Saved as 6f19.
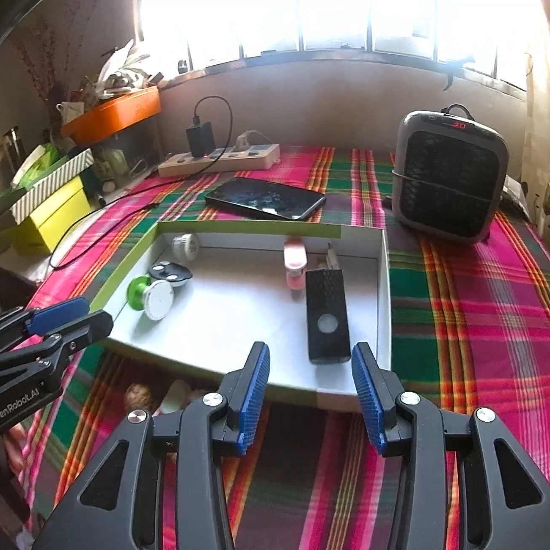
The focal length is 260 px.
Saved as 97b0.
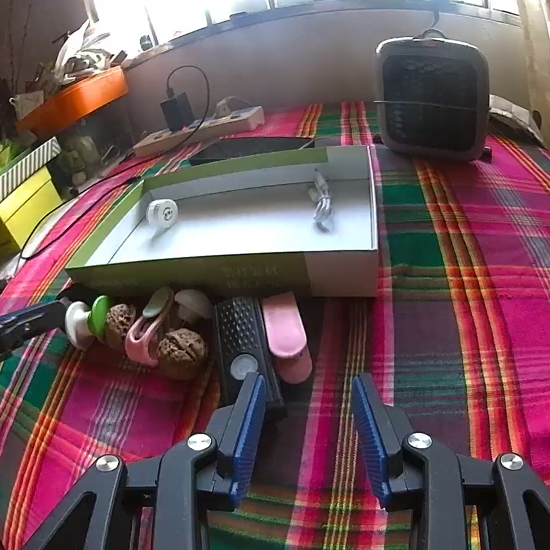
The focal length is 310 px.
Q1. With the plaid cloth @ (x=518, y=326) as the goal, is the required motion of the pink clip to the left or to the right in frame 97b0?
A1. right

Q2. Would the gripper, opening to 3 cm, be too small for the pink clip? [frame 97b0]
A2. no

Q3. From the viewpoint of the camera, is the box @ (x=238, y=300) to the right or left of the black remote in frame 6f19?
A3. left

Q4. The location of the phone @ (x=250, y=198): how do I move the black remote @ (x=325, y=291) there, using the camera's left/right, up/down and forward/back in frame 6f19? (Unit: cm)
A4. 8.8 cm to the left, 11.8 cm up and 14.6 cm forward

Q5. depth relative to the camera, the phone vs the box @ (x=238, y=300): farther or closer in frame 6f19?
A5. farther

